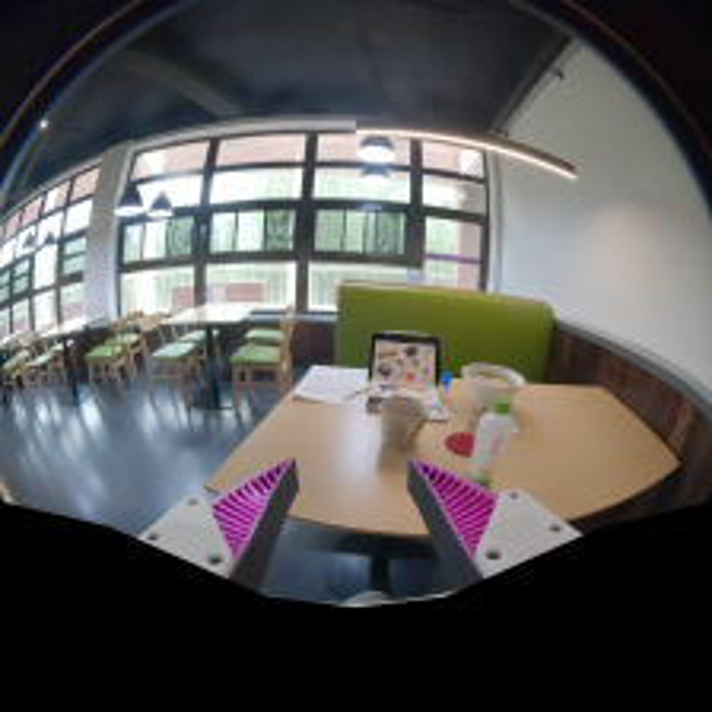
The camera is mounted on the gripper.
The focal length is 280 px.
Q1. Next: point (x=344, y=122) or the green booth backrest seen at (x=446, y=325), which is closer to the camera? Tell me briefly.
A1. the green booth backrest seen at (x=446, y=325)

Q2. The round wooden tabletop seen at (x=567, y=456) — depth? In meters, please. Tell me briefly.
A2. Around 0.49m.

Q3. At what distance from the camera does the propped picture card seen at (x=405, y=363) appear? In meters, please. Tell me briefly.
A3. About 0.96m.

